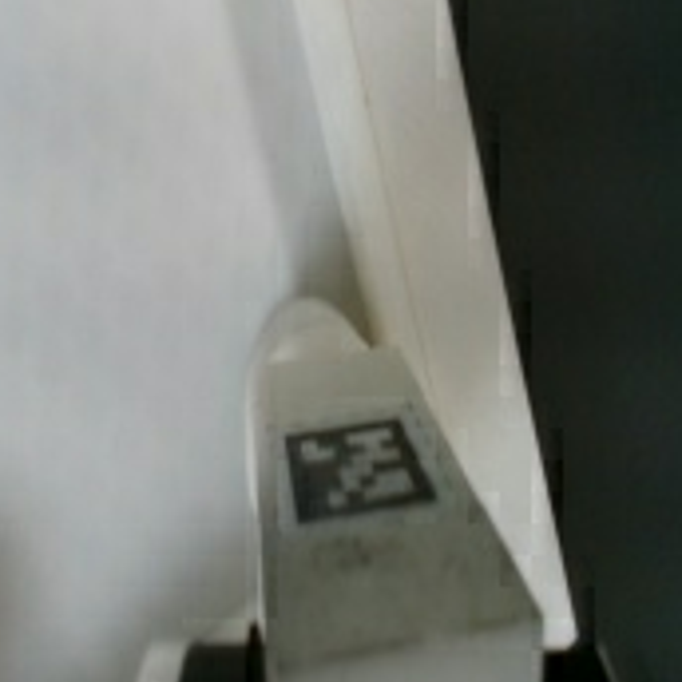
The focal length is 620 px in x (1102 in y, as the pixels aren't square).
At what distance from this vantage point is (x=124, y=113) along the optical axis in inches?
5.86

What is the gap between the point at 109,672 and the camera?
0.158 meters

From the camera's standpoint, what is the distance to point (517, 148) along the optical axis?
167mm

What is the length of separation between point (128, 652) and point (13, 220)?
0.214 feet

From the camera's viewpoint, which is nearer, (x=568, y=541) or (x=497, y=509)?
(x=497, y=509)

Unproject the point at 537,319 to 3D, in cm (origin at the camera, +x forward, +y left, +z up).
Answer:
(17.2, -5.4, 0.3)

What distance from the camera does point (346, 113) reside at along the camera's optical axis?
131 mm

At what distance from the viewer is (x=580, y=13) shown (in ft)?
0.548

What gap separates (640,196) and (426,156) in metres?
0.075

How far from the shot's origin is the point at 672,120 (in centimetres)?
17.4

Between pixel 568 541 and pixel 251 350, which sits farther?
pixel 568 541

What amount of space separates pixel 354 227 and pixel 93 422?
0.069m

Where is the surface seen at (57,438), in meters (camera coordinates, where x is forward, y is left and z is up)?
(0.152, 0.068, -0.013)

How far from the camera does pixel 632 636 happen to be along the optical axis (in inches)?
7.29

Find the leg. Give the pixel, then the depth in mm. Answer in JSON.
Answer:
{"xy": [430, 200], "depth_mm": 136}

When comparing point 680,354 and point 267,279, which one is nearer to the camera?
point 267,279

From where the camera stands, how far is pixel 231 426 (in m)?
0.159

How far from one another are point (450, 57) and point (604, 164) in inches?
2.44
